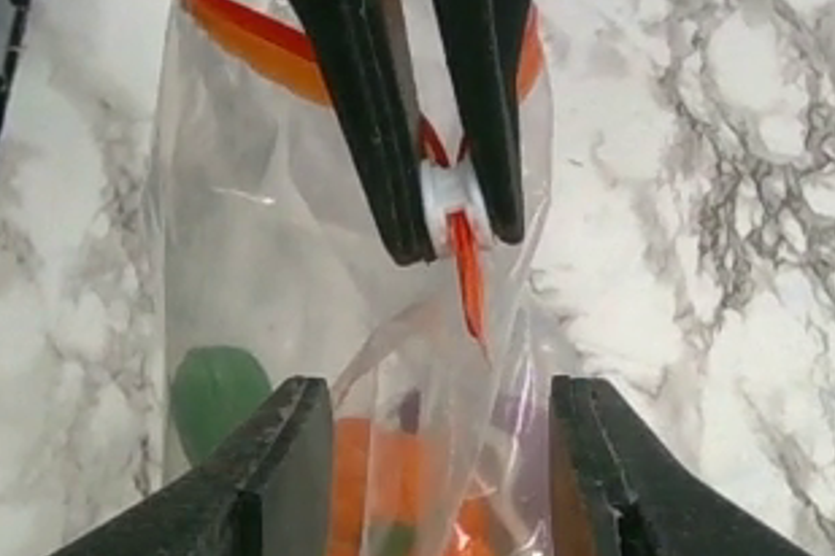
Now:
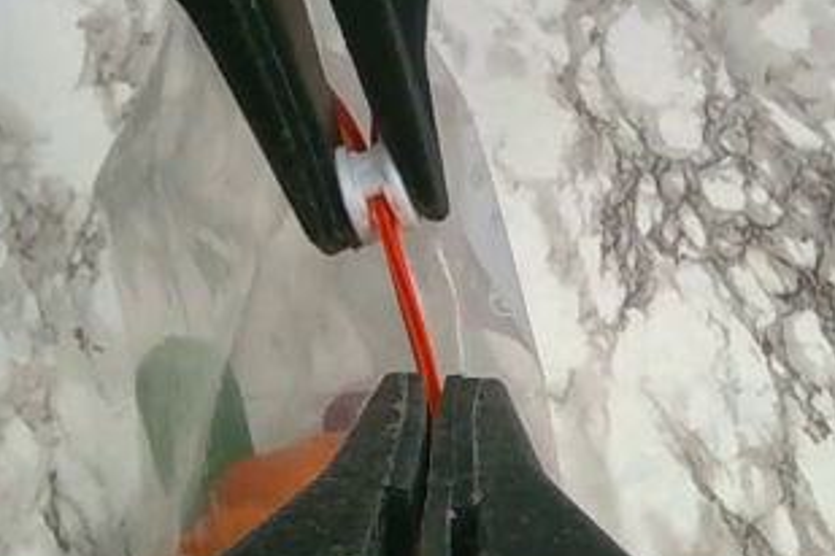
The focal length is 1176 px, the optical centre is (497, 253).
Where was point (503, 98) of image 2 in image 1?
[603, 97]
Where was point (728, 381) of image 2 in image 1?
[826, 387]
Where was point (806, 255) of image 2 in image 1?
out of view
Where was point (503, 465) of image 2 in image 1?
on the gripper
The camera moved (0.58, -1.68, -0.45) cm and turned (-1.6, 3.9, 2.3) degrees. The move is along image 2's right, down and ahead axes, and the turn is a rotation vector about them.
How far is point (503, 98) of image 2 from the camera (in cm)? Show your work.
In image 1: (603, 97)
Lens distortion: small
With the camera's turn undone = (603, 97) rotated by (1.6, -3.9, -2.3) degrees = (516, 62)
Disparity in y = 62 - 98 = -36 px
Pixels from centre = 62 - 253 = -191 px
Depth = (focal length * move down - pixels from centre * move ahead) / disparity = (1176 * (-1.68) - (-191) * (-0.45)) / (-36) = (-1975.68 - 85.95) / (-36) = -2061.63 / (-36) = 57.3 cm
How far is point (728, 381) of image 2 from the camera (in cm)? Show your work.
In image 1: (826, 387)
Lens distortion: small
With the camera's turn undone = (826, 387) rotated by (1.6, -3.9, -2.3) degrees = (745, 340)
Disparity in y = 340 - 381 = -41 px
Pixels from centre = 340 - 253 = 87 px
Depth = (focal length * move down - pixels from centre * move ahead) / disparity = (1176 * (-1.68) - 87 * (-0.45)) / (-41) = (-1975.68 - (-39.15)) / (-41) = -1936.53 / (-41) = 47.2 cm
